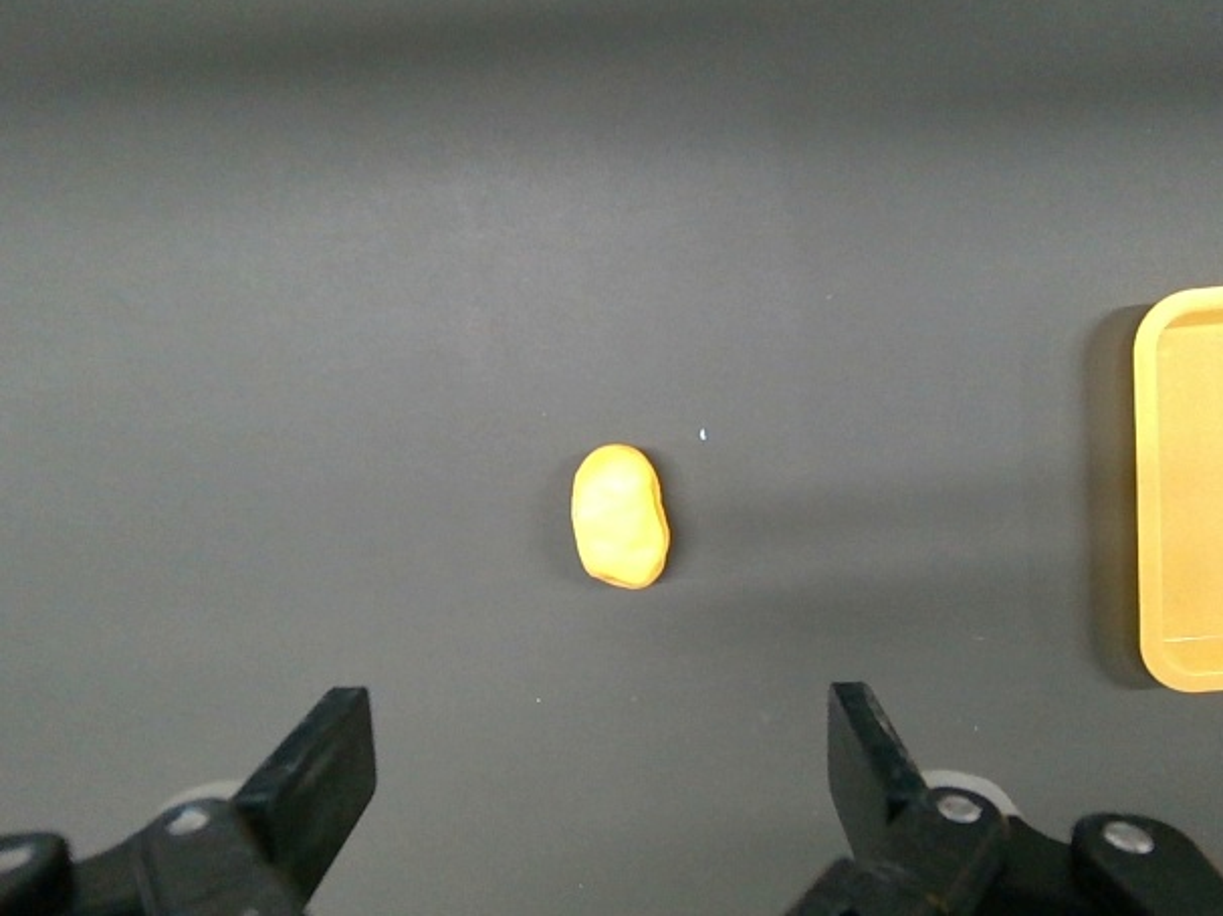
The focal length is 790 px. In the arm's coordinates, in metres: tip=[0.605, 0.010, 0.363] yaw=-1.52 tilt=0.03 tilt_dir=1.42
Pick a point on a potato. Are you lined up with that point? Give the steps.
Potato: at (620, 517)
Going straight down, the gripper lands at: (649, 497)
Offset right in the picture: about -0.019 m
Offset up in the picture: about -0.011 m
Picture right, in the arm's axes = (cos(yaw), sin(yaw)) = (cos(-1.52), sin(-1.52)) = (0.051, -0.999)
Picture up, in the arm's axes = (-sin(yaw), cos(yaw)) = (0.999, 0.051)
Move = offset right * picture right + offset up * picture up = -0.019 * (0.051, -0.999) + (-0.011) * (0.999, 0.051) = (-0.012, 0.018) m
New position = tip + move = (0.605, 0.010) + (-0.012, 0.018) = (0.593, 0.028) m
Distance to move = sqrt((-0.012)^2 + 0.018^2) = 0.022 m
Lined up (within 0.02 m)? 0.022 >= 0.02, so no
